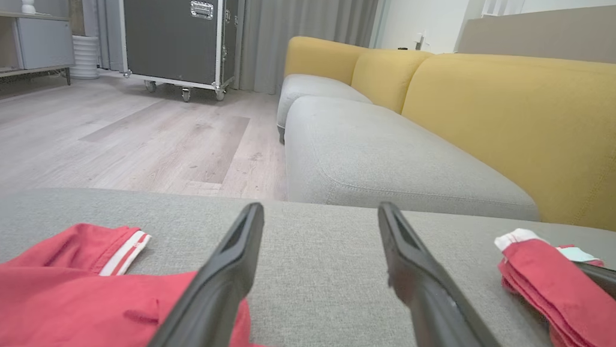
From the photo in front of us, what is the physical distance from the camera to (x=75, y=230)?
22.8 cm

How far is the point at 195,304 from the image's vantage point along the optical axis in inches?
2.58

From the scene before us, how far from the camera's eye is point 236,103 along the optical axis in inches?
106.10

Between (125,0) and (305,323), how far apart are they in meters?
2.664

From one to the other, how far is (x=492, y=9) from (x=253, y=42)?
7.917 ft

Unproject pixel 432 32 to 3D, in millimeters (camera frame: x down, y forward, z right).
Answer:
(-956, 1992, 849)

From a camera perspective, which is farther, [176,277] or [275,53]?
[275,53]

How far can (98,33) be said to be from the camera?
3.108 metres

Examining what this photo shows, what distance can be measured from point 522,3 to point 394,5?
4.604 ft

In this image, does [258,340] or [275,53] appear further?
[275,53]

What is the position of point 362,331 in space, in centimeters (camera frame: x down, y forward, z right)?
(11.5, 20.5, 4.0)

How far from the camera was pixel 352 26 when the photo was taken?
3.365 m

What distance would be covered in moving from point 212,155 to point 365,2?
2.783 m

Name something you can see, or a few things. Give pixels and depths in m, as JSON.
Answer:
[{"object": "black wheeled case", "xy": [175, 18], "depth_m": 2.202}, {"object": "yellow backrest", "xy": [534, 115], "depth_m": 0.775}, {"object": "cushion", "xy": [321, 208], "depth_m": 0.407}, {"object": "crumpled jersey", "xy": [54, 295], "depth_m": 0.174}]

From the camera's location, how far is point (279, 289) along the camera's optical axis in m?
0.234

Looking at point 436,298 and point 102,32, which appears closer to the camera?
point 436,298

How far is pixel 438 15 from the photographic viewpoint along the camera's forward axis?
1940 millimetres

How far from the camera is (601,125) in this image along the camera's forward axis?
1.976 feet
